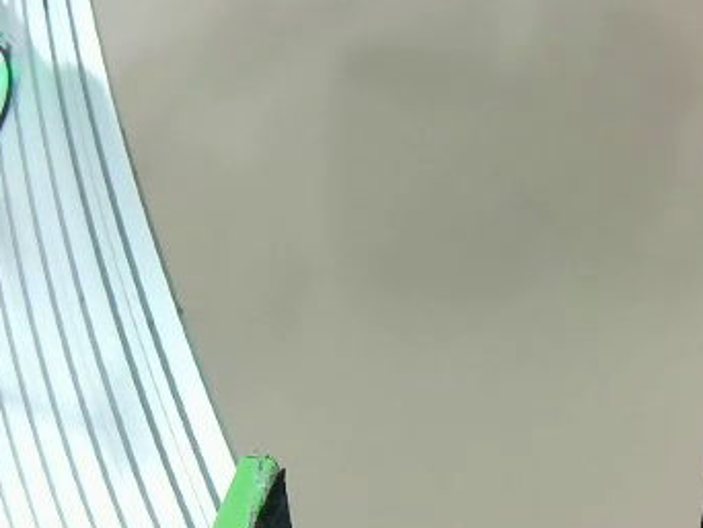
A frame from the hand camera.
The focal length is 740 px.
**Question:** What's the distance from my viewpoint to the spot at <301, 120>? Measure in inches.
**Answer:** That's 20.3 in.

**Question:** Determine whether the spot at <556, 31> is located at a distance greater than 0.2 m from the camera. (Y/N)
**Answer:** Y.

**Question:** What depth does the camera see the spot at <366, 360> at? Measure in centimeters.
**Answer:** I'd say 45.2 cm.

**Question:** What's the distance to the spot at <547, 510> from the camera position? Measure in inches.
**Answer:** The depth is 15.8 in.

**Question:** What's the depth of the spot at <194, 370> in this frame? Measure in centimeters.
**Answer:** Close to 62.8 cm.

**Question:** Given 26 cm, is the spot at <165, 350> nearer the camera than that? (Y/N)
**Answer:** N.

